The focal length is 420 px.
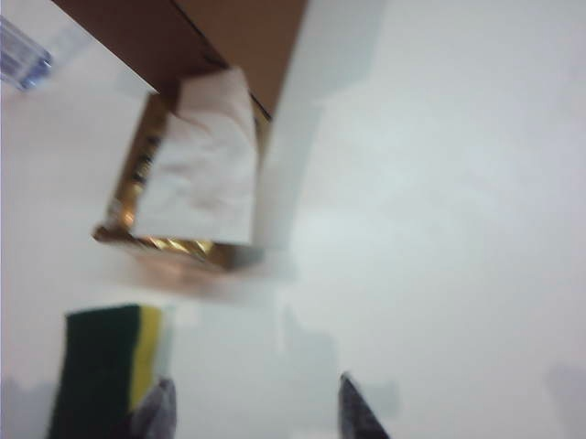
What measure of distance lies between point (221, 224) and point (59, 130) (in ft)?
0.97

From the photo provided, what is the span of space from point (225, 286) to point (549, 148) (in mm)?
253

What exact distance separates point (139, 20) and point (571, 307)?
1.058 ft

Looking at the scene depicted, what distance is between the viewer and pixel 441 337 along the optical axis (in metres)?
0.27

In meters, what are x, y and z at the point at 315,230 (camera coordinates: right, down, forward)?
(0.013, 0.010, 0.320)

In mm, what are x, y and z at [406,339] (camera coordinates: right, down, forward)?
(71, 79, 271)

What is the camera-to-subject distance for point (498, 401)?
243 millimetres

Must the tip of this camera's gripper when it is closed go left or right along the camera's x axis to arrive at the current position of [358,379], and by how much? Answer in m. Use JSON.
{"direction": "right", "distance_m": 0.048}

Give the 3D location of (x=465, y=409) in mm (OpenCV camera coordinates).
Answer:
(99, 113, 248)

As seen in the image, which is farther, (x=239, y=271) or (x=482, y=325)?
(x=239, y=271)

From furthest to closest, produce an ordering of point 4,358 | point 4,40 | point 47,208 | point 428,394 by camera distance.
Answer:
point 4,40 > point 47,208 > point 4,358 > point 428,394

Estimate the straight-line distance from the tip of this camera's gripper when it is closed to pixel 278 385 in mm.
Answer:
210

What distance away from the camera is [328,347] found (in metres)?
0.29

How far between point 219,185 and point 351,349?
14.8 centimetres

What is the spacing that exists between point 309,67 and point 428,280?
0.22m

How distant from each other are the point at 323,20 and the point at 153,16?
178 mm

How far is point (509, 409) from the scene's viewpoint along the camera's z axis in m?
0.24

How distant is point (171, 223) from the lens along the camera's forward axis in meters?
0.30

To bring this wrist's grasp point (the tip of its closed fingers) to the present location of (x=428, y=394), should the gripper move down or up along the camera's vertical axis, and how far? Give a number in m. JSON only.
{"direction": "down", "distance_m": 0.071}

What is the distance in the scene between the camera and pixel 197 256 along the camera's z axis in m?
0.30

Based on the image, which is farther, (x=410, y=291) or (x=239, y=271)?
(x=239, y=271)

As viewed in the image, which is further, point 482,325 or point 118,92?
point 118,92

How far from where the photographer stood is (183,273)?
349 millimetres

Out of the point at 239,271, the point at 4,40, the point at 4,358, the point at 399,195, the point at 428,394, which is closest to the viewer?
the point at 428,394

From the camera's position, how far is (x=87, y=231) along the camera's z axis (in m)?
0.40

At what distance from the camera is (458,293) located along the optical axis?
0.27 meters

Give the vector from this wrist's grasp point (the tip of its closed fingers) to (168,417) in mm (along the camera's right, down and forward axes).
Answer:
(-19, 6, -6)
